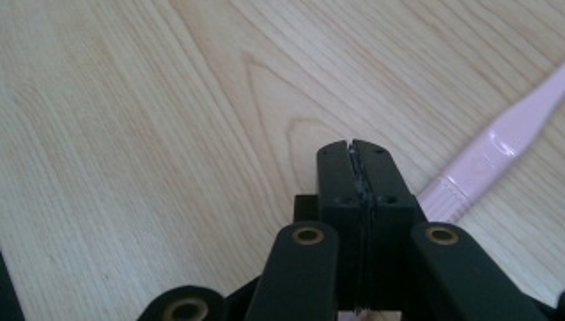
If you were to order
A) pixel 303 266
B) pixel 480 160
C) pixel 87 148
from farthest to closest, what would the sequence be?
pixel 87 148 → pixel 480 160 → pixel 303 266

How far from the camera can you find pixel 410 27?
0.128 meters

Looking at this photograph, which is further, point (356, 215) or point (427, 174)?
point (427, 174)

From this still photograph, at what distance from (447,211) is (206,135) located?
7.9 cm

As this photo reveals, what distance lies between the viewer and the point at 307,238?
72mm

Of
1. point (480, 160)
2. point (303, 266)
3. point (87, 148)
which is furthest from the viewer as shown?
point (87, 148)

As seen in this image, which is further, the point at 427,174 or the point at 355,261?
the point at 427,174

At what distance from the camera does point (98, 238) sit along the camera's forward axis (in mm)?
126

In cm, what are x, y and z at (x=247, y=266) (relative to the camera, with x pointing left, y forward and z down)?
(1.0, 11.4, 3.1)

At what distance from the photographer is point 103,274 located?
121 mm

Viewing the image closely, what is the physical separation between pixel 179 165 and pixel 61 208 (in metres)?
0.041

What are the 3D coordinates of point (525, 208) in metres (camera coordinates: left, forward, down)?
(-0.069, 0.103, 0.014)

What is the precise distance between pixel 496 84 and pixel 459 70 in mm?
12

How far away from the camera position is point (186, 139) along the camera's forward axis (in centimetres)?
13.1

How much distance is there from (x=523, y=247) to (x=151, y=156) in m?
0.116

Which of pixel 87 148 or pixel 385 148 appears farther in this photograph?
pixel 87 148

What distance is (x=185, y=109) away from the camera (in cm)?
13.4

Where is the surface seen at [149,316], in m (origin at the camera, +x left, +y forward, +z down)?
(0.018, 0.056, 0.022)

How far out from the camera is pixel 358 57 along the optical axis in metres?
0.128

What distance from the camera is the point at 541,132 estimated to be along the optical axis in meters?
0.109

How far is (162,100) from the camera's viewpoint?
0.137 metres

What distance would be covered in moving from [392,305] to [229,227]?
0.189 ft

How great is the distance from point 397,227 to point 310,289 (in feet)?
0.082
